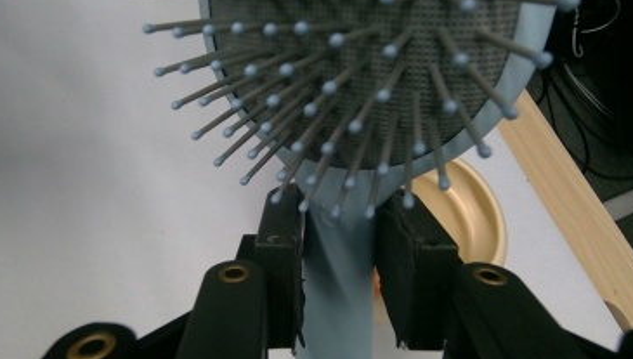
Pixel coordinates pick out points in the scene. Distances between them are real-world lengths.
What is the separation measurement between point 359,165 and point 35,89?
1.022 feet

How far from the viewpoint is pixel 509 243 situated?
0.34 metres

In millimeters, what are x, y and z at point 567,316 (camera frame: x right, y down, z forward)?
(212, 116, 322)

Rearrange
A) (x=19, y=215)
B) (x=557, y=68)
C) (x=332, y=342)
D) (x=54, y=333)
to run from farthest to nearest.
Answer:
(x=557, y=68) > (x=19, y=215) > (x=54, y=333) > (x=332, y=342)

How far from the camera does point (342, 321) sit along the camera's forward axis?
0.09m

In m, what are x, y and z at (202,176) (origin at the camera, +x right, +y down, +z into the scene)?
(-0.089, -0.003, 0.291)

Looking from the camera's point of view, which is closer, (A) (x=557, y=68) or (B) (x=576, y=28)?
(B) (x=576, y=28)

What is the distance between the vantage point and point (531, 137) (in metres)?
0.42

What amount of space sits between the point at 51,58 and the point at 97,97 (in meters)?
0.05

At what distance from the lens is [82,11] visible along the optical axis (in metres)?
0.32

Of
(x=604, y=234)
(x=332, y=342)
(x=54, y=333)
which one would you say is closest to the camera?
(x=332, y=342)

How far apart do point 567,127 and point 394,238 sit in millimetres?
1658

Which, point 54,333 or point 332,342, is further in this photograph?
point 54,333

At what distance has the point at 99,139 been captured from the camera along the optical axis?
11.08 inches

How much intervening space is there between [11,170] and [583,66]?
72.98 inches

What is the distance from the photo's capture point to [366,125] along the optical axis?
3.05 inches

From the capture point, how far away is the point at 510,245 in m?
0.34

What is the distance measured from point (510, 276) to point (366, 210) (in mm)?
30

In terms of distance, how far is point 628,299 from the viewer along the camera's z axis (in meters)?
0.37

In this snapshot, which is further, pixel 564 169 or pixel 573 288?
pixel 564 169

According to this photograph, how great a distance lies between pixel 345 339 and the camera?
88mm

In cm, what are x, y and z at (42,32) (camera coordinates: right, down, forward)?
(-22.9, -12.3, 30.6)

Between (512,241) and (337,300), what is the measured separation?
0.30 m
